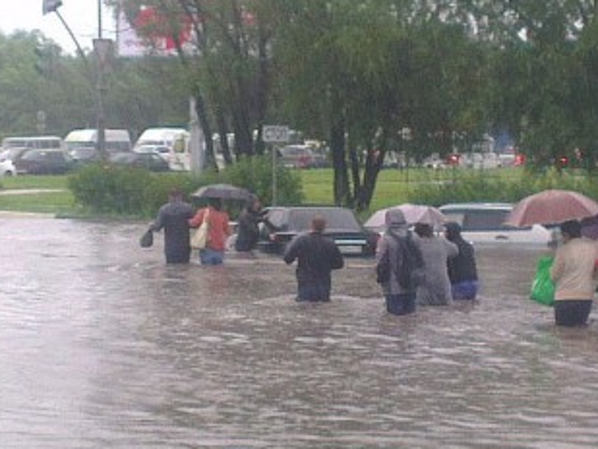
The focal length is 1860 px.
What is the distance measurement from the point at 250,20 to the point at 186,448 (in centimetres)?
4000

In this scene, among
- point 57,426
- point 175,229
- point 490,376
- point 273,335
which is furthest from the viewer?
point 175,229

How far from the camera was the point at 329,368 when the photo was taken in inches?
676

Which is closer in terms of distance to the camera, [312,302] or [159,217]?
[312,302]

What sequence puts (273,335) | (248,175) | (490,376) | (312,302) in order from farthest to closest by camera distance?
(248,175), (312,302), (273,335), (490,376)

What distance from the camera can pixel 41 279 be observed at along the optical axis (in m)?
28.4

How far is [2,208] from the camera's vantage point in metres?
53.9

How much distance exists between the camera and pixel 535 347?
19.1 m

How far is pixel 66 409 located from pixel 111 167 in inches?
1542

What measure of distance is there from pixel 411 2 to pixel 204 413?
120 ft

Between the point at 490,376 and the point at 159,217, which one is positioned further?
the point at 159,217

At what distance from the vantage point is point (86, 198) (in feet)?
173

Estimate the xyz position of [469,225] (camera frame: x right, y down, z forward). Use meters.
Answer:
(3.51, 0.02, 38.33)

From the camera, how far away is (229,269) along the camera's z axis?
31.5 m

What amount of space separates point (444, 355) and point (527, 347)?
117 cm

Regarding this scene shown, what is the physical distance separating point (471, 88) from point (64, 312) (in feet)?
93.1

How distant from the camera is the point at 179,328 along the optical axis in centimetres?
2107

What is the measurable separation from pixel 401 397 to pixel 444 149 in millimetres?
37192

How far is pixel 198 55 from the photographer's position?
53225mm

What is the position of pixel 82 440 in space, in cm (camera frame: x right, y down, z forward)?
(-147, 146, 1264)

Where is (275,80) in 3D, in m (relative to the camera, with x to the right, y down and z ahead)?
(-0.65, -4.07, 52.72)

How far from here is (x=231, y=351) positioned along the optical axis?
18.6 meters

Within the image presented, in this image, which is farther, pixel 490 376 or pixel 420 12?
pixel 420 12
